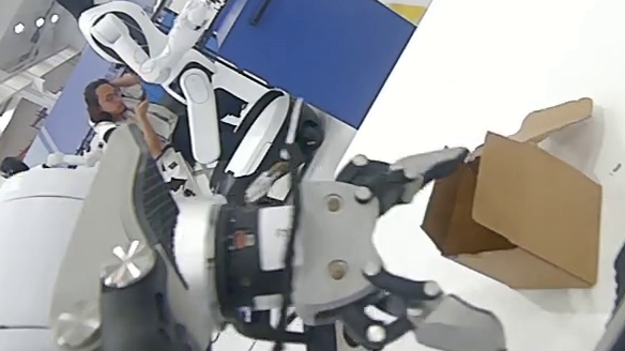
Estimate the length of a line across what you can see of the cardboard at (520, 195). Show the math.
True size ~ 13.2 cm
Edge pixels: (429, 199), (601, 192)
Size in pixels = sqrt((601 - 429)**2 + (199 - 192)**2) = 172 px
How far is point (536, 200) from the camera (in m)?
0.367
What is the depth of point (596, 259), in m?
0.375
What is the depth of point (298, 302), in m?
0.261
